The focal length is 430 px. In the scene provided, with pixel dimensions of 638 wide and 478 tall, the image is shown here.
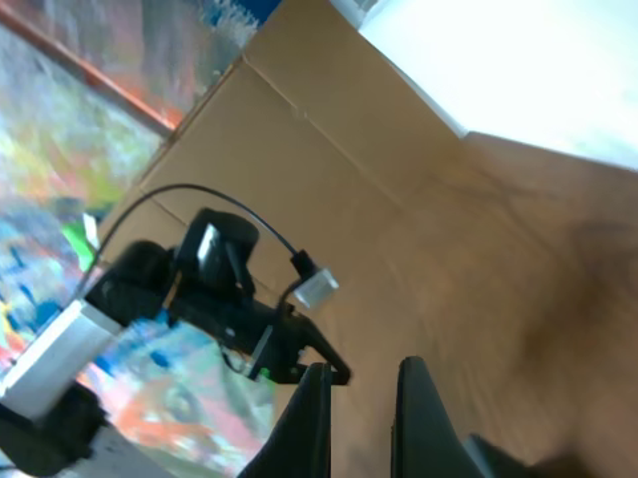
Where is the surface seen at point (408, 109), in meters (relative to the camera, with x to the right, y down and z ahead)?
(0.208, -0.299, 0.988)

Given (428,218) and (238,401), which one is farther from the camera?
(238,401)

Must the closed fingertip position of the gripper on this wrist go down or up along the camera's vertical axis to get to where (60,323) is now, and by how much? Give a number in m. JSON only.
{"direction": "down", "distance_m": 0.051}

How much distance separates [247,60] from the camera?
3.083 ft

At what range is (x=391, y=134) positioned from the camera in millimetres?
1005

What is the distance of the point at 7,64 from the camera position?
931 mm

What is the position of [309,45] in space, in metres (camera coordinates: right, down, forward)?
(-0.021, -0.421, 0.935)

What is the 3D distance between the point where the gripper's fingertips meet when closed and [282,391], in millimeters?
1013

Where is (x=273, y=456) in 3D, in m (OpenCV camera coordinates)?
(-0.007, 0.032, 0.063)

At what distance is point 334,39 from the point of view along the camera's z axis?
93.3 centimetres

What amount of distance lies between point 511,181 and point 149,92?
2.566 feet

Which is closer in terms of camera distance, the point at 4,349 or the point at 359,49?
the point at 359,49

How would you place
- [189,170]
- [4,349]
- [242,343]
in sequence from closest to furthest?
[242,343]
[189,170]
[4,349]

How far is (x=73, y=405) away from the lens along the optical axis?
0.527 meters

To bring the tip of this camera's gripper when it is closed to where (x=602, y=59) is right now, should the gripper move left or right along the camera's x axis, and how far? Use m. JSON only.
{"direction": "right", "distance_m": 0.248}

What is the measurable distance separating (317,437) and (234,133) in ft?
3.203

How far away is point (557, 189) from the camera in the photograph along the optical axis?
0.636m

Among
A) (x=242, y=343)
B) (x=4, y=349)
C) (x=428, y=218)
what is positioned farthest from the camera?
(x=4, y=349)

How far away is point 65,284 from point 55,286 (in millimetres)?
27

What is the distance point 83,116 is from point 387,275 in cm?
77.0

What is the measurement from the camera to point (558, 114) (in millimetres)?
558

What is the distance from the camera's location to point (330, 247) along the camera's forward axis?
1087 mm

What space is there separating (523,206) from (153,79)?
0.804 m

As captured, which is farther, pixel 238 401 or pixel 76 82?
pixel 238 401

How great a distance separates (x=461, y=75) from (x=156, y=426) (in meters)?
1.222

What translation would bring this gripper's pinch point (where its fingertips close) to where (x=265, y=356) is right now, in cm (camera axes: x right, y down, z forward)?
(-5.4, 8.1, 33.1)

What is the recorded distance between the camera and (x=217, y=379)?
1225 millimetres
